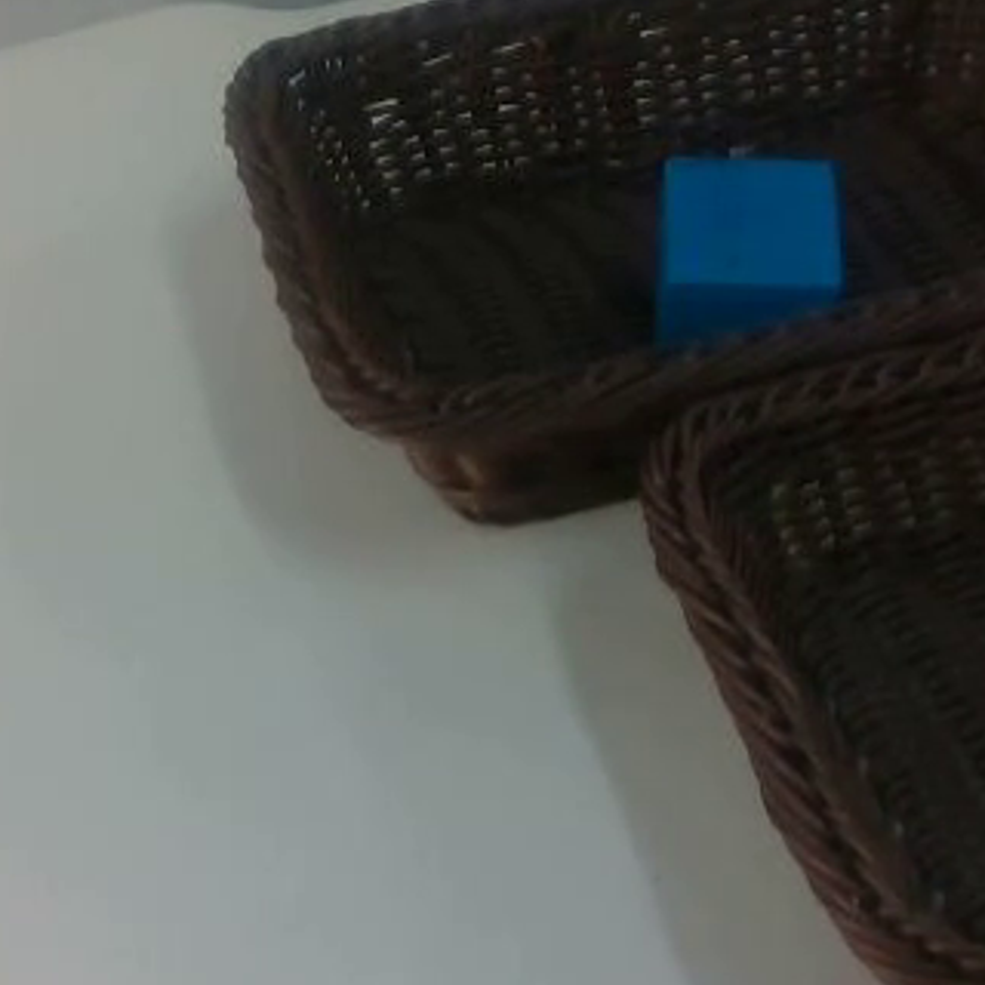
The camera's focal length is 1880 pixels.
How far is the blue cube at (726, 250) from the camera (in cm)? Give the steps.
Real span: about 5.0 cm
Edge pixels: (660, 250), (841, 250)
Span in the image = 841 - 660 = 181 px
Depth = focal length * real span / span in the image = 1880 * 5.0 / 181 = 51.9 cm
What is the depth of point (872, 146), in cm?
64.0
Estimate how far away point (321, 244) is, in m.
0.54
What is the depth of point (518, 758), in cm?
49.7
